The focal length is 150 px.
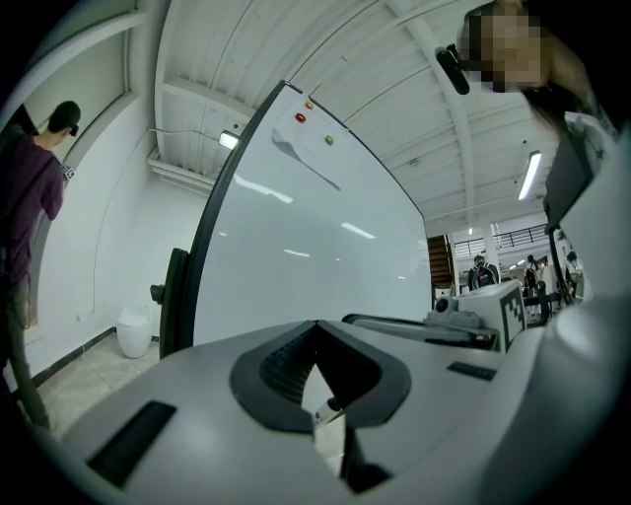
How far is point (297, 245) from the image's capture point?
0.250 meters

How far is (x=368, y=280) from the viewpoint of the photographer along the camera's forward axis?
0.369 meters

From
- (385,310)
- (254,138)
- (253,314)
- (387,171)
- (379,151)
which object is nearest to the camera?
(253,314)

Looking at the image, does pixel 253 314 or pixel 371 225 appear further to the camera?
pixel 371 225

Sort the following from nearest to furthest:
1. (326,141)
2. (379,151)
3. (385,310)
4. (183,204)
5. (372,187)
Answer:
(326,141) → (385,310) → (372,187) → (379,151) → (183,204)

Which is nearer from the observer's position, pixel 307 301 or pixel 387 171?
pixel 307 301

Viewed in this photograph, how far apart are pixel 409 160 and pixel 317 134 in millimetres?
2110

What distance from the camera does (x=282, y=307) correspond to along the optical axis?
0.215 meters

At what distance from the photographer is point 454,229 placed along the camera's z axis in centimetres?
309.1

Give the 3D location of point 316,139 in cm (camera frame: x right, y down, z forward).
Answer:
(0.3, -28.8, 33.2)

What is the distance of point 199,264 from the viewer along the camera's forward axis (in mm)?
152

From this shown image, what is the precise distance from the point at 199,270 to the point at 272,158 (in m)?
0.223

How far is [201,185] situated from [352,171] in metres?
2.586

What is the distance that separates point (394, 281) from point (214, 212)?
0.531 meters

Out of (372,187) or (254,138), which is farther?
(372,187)

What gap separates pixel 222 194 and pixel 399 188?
32.36 inches

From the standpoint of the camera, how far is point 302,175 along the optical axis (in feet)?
0.920

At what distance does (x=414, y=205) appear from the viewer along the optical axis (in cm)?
85.7

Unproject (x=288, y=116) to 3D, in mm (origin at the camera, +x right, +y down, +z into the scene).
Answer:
(-66, -323, 283)

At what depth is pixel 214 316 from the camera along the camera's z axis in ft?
0.508

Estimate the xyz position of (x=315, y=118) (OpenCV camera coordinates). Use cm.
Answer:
(0.0, -38.6, 35.0)

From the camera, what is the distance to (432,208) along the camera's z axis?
256.8cm

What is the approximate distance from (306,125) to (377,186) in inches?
12.73
